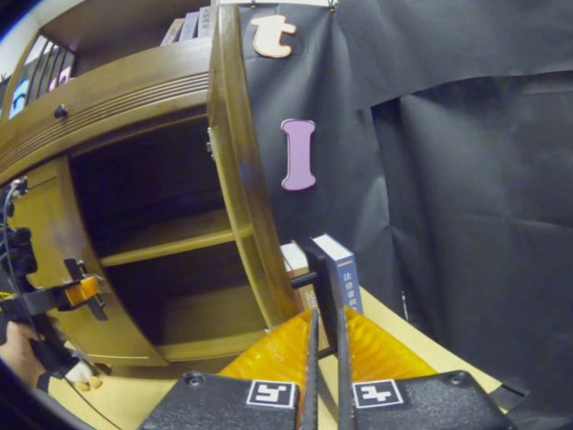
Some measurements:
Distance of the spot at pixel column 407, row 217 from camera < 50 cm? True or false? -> False
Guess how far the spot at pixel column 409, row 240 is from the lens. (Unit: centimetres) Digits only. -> 98.8
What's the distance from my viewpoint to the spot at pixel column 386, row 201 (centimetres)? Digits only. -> 111.2
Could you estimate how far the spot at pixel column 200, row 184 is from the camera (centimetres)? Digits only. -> 65.3
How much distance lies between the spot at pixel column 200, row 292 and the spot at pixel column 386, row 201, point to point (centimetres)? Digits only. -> 88.1
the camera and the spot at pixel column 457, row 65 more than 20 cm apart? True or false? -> True
